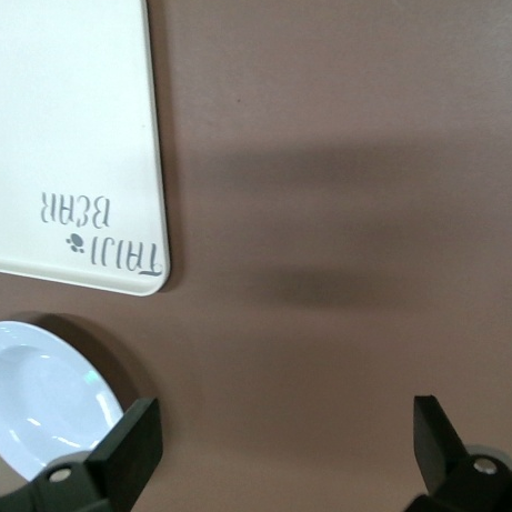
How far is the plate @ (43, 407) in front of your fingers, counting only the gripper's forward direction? 30.2 cm.
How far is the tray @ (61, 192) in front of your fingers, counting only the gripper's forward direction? 23.8 cm.
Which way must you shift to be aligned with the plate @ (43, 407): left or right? I'm going with left.
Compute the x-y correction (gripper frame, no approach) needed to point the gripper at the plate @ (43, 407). You'd move 29.4 cm to the left and 15.6 cm down.
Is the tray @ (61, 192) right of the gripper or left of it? The answer is left.
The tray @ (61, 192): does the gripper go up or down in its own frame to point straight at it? In the end effector's frame, the vertical direction toward the tray @ (61, 192) is up.
